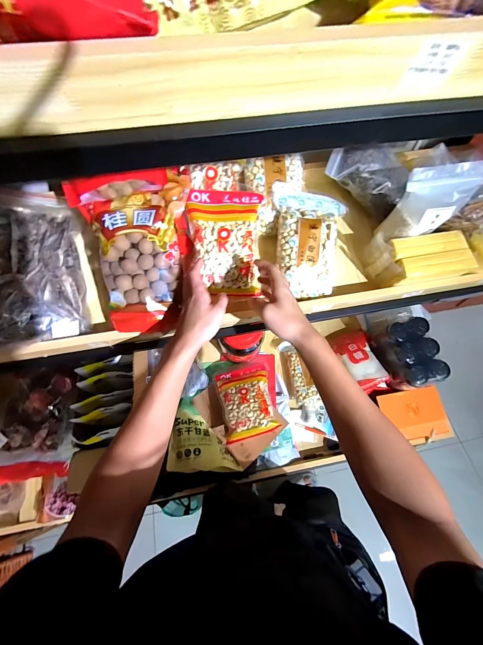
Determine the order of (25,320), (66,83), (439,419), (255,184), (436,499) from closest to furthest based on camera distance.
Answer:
(66,83)
(436,499)
(25,320)
(255,184)
(439,419)

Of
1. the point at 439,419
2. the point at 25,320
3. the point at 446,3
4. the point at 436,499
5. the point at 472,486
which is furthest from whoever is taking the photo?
the point at 472,486

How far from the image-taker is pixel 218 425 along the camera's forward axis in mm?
802

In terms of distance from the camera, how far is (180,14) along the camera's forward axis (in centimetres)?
21.1

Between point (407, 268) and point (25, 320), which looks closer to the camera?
point (25, 320)

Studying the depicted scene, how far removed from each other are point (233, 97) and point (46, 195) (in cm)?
49.7

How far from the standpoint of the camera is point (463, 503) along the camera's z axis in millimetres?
1252

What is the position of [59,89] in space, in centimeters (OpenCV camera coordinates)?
(-12.6, -16.1, 18.7)

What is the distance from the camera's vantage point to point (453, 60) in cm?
21.4

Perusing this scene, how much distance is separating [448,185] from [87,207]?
0.607m

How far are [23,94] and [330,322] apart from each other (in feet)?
2.817

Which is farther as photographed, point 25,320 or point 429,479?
point 25,320

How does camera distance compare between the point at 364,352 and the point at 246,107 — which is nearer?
the point at 246,107

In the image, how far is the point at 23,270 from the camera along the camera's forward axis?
453 mm

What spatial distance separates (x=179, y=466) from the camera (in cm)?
69.5

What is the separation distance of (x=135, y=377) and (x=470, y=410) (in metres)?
1.601

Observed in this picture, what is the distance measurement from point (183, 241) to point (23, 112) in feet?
1.164

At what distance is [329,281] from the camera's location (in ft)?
1.759

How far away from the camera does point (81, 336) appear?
19.78 inches

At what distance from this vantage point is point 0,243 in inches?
17.75

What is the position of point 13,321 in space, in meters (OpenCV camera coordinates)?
(-0.366, -0.002, 0.435)

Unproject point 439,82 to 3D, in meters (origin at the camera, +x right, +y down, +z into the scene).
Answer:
(0.167, -0.203, 0.229)

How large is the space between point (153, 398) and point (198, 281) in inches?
7.69
